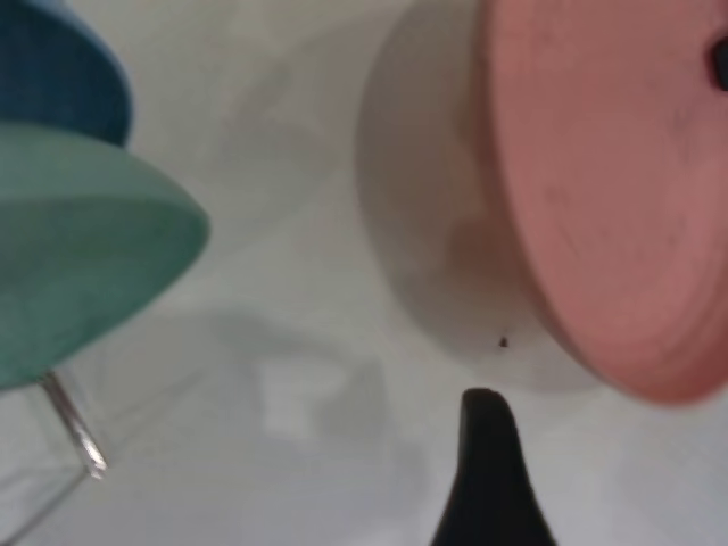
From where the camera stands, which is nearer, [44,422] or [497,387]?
[44,422]

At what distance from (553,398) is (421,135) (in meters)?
0.14

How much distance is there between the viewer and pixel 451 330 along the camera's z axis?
0.32m

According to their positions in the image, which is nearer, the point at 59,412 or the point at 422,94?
the point at 59,412

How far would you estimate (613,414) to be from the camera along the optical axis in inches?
13.26

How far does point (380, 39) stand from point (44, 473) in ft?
0.76

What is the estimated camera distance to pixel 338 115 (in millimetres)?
314

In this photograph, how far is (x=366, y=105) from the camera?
1.047 ft

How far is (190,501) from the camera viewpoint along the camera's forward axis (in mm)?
270

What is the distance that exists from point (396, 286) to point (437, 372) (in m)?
0.04

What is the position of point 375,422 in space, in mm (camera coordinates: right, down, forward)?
(2, 61, 299)

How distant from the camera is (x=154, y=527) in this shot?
0.870 ft

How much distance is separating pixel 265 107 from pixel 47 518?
18.3cm

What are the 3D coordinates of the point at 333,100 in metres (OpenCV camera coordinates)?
(-0.017, -0.082, 0.315)

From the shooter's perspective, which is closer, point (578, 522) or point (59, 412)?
point (59, 412)

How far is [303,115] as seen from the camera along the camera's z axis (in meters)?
0.31

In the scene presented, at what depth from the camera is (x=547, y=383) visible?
328mm

